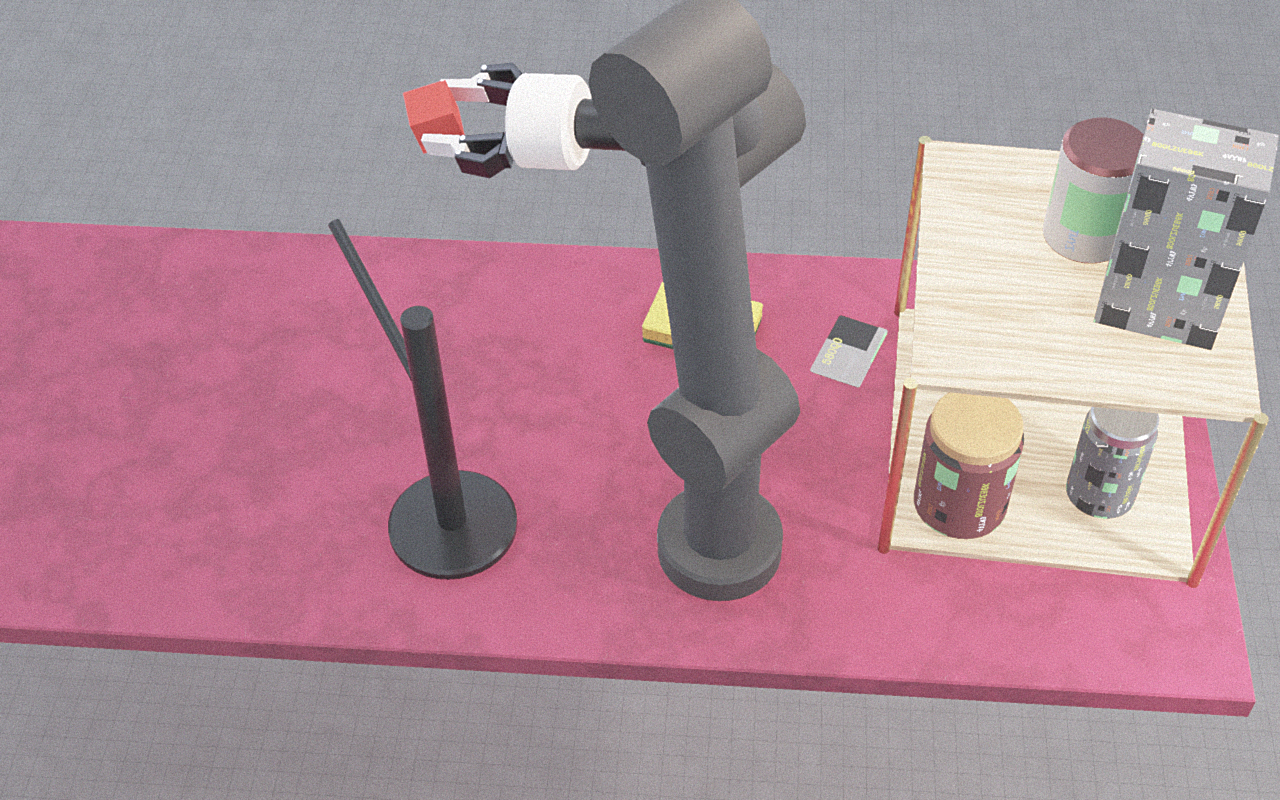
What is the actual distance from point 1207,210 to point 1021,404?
40.7 centimetres

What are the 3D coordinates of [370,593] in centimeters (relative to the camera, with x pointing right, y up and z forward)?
(-24.9, -17.8, 155.6)

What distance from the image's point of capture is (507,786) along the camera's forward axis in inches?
85.70

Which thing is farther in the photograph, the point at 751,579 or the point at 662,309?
the point at 662,309

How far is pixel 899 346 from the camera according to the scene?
1.731 metres

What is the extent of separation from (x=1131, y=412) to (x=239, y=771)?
1271 millimetres

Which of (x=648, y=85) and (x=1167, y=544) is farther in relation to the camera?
(x=1167, y=544)

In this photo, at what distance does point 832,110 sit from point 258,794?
5.140 ft

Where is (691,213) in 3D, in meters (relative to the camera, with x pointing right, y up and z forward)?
(0.038, 0.136, 1.233)

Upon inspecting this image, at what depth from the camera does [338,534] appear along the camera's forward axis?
160.0 centimetres

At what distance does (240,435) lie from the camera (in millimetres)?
1679

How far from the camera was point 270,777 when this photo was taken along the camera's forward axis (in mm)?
2191

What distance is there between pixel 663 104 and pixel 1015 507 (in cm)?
64.5

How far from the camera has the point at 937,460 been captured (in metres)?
1.507

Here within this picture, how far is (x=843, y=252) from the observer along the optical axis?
2786 mm

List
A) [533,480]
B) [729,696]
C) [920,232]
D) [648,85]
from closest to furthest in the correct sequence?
[648,85] → [920,232] → [533,480] → [729,696]

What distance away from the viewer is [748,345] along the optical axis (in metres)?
1.344
